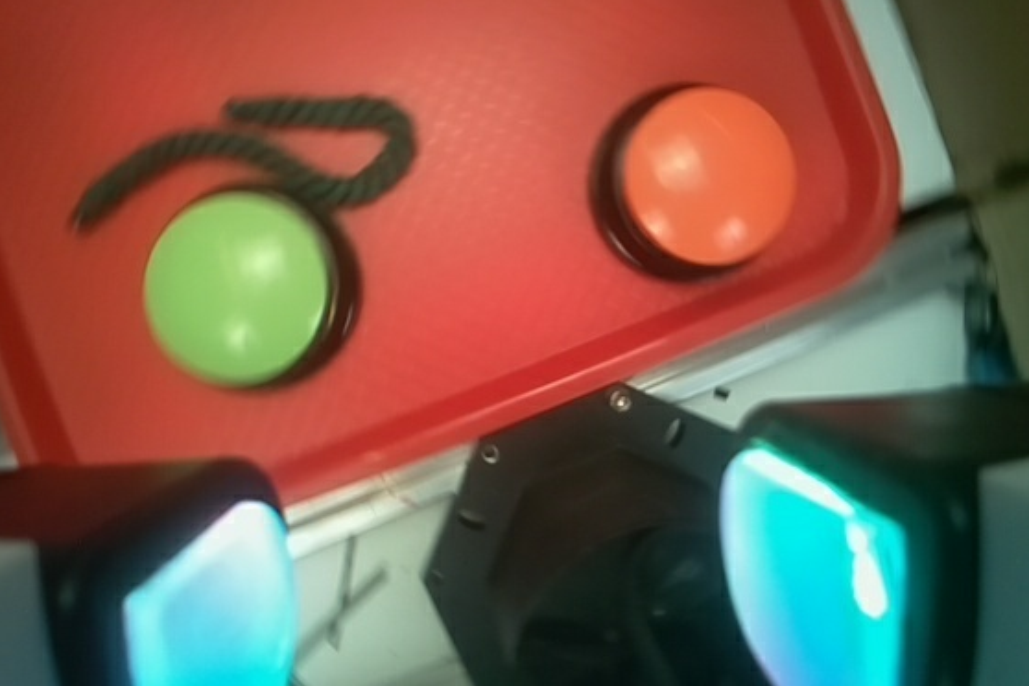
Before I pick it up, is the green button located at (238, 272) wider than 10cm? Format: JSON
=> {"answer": false}
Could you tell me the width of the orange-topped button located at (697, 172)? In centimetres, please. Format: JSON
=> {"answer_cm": 7.9}
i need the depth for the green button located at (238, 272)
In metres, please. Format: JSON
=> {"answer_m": 0.224}
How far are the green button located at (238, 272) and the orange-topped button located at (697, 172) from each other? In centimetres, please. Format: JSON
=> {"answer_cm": 18.1}
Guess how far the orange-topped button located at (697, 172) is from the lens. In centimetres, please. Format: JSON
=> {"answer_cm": 24.0}
